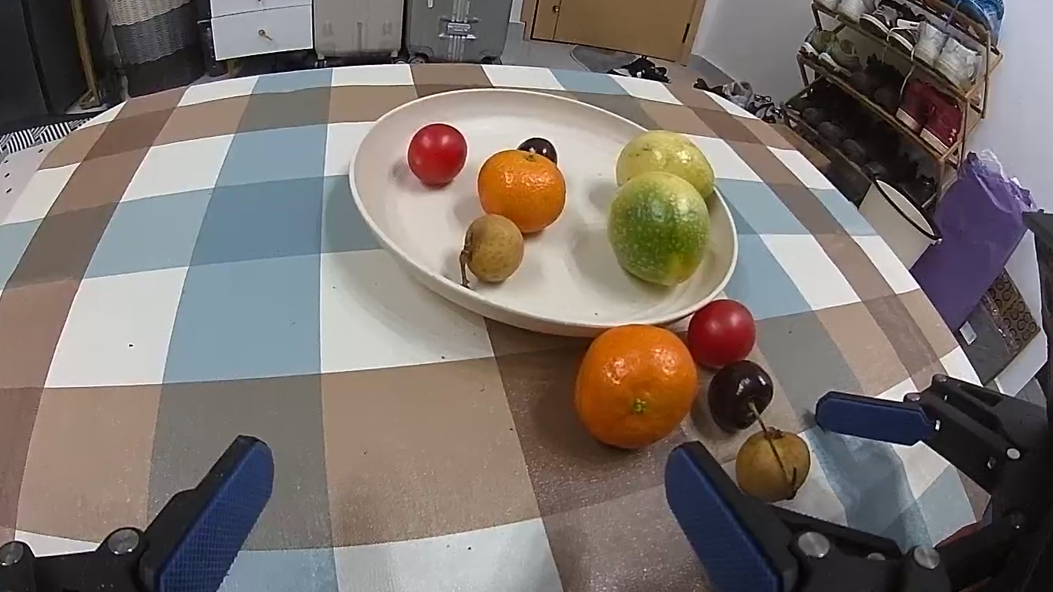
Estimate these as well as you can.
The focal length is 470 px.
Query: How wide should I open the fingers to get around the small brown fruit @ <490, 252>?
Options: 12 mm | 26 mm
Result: 26 mm
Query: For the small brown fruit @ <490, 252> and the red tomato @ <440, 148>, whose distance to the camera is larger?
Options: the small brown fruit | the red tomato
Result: the red tomato
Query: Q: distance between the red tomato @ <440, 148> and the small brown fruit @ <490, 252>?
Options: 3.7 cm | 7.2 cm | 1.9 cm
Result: 7.2 cm
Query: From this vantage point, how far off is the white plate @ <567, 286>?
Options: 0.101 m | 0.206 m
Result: 0.206 m
